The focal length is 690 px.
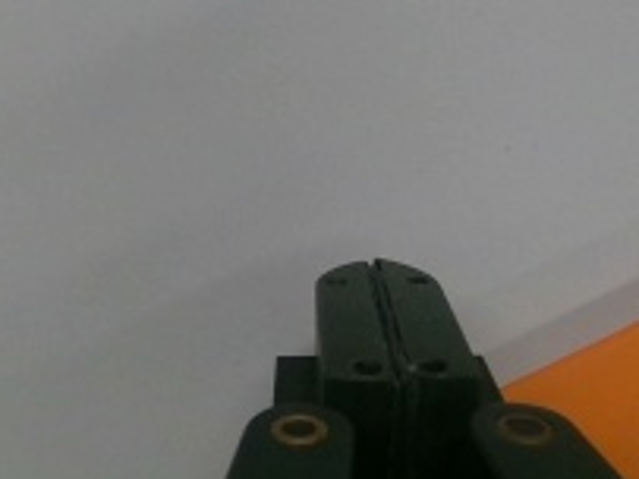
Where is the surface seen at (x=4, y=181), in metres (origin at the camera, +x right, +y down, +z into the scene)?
(-0.062, -0.011, 0.133)

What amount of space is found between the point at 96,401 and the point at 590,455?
8.1cm

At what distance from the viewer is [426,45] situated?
0.469 feet

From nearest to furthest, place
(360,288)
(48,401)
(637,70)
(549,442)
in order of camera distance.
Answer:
(549,442) → (360,288) → (48,401) → (637,70)

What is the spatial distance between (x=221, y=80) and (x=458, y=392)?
0.292ft

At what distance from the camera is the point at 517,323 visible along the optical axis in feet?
0.387

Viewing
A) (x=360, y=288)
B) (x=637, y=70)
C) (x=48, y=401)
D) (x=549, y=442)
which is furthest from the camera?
(x=637, y=70)

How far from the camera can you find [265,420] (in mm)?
72

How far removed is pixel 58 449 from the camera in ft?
0.365

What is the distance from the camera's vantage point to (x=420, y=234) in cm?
12.6

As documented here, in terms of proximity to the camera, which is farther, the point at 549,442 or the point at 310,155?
the point at 310,155

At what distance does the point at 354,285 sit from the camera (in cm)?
9.5

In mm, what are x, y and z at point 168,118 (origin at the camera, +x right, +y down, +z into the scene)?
(-30, -24, 138)

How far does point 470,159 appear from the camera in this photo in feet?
0.432

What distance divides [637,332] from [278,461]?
0.207 ft

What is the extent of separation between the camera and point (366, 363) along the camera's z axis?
0.260ft

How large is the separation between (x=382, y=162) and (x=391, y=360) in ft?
0.196

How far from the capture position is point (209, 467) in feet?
0.359

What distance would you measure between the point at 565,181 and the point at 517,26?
3.6 cm

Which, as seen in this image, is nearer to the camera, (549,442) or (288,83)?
(549,442)

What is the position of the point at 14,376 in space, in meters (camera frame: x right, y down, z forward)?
(-0.054, 0.024, 0.117)

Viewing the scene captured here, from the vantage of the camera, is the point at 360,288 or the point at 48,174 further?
the point at 48,174
